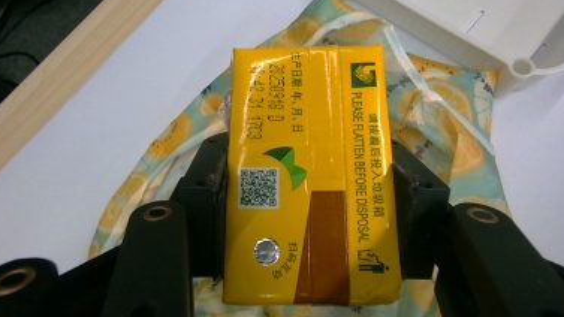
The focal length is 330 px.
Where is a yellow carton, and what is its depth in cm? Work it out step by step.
Position in the image: (311, 247)
Endpoints: (229, 175), (391, 175)
Size in pixels = 391 - 229 = 162 px
Real size ≈ 4.2 cm
Distance from the camera = focal length * real size / size in pixels = 330 * 4.2 / 162 = 8.6 cm
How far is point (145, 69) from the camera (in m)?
0.323
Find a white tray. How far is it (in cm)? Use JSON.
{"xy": [495, 9], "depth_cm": 28.1}
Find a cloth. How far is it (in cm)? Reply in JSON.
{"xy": [439, 93], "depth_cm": 23.1}
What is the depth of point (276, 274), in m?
0.079
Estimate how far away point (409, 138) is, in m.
0.225
